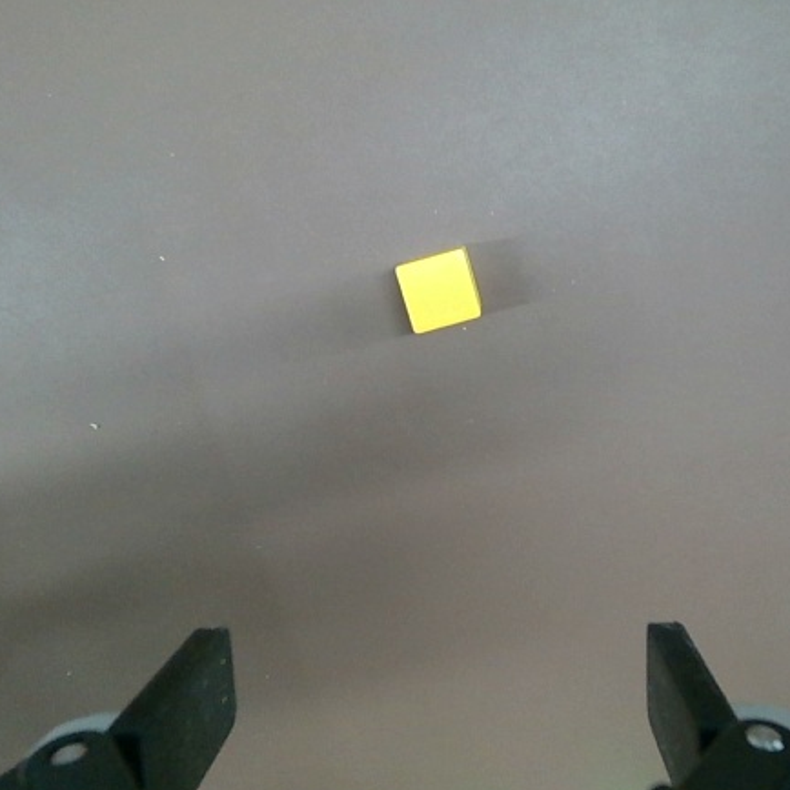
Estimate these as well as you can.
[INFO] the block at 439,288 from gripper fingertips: 0.36 metres
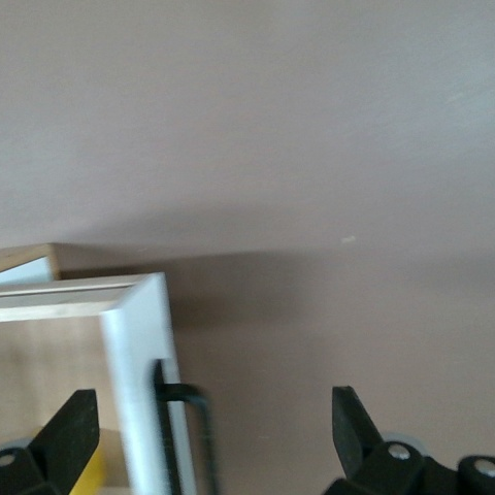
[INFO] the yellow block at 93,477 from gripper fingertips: 0.23 metres
